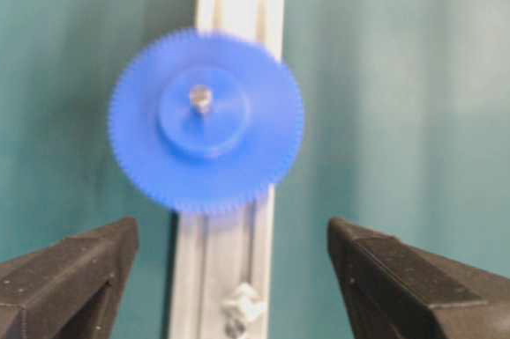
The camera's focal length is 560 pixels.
- To pick up the large gear, how wide is it across in cm? Round it. Format: JSON
- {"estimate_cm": 12}
